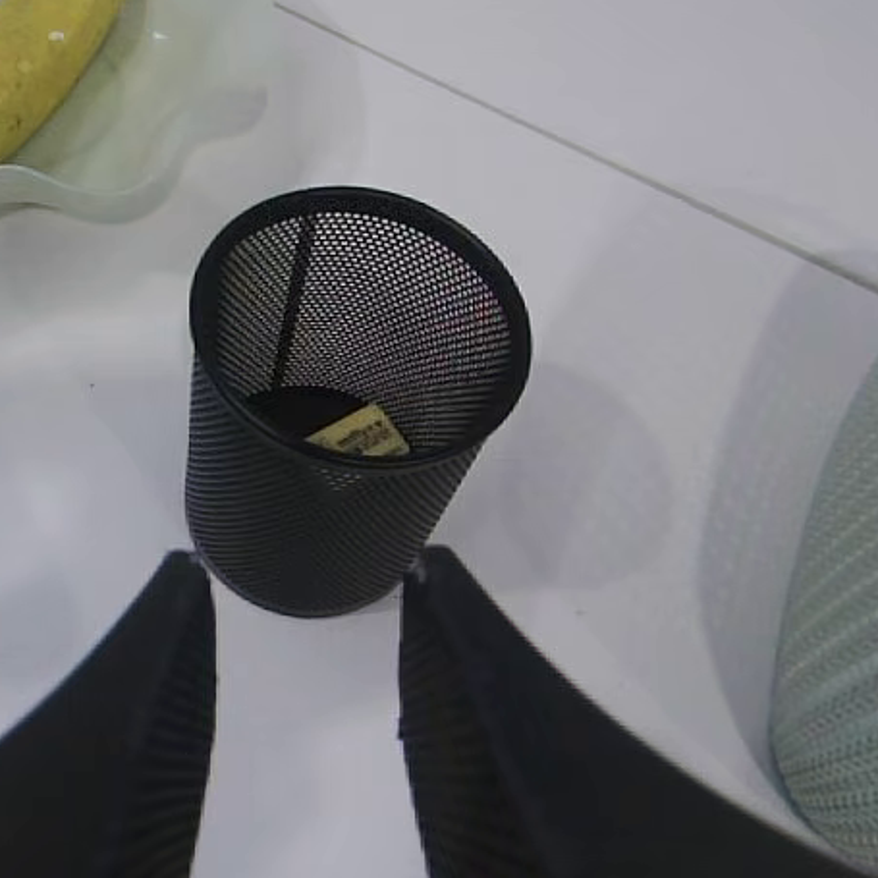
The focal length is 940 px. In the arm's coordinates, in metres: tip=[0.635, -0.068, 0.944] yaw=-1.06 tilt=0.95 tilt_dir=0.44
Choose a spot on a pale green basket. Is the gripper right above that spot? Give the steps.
Pale green basket: pixel (871, 649)
Spot straight below the gripper: (237, 763)
Gap right in the image: about 0.149 m
Gap up in the image: about 0.017 m
Image right, in the arm's axes = (cos(yaw), sin(yaw)) = (cos(-1.06), sin(-1.06)) = (0.489, -0.872)
Image up, in the arm's axes = (-sin(yaw), cos(yaw)) = (0.872, 0.489)
Move = gap right * image right + gap up * image up = 0.149 * (0.489, -0.872) + 0.017 * (0.872, 0.489) = (0.088, -0.122) m
New position = tip + move = (0.635, -0.068) + (0.088, -0.122) = (0.723, -0.190) m
Length of the move = sqrt(0.088^2 + (-0.122)^2) = 0.150 m
Lined up (within 0.02 m)? 0.150 >= 0.02, so no
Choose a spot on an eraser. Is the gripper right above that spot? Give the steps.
Eraser: pixel (363, 433)
Spot straight below the gripper: (237, 763)
Gap right in the image: about 0.038 m
Gap up in the image: about 0.098 m
Image right, in the arm's axes = (cos(yaw), sin(yaw)) = (cos(-1.06), sin(-1.06)) = (0.489, -0.872)
Image up, in the arm's axes = (-sin(yaw), cos(yaw)) = (0.872, 0.489)
Move = gap right * image right + gap up * image up = 0.038 * (0.489, -0.872) + 0.098 * (0.872, 0.489) = (0.104, 0.015) m
New position = tip + move = (0.635, -0.068) + (0.104, 0.015) = (0.739, -0.053) m
Length of the move = sqrt(0.104^2 + 0.015^2) = 0.105 m
Lined up (within 0.02 m)? 0.105 >= 0.02, so no
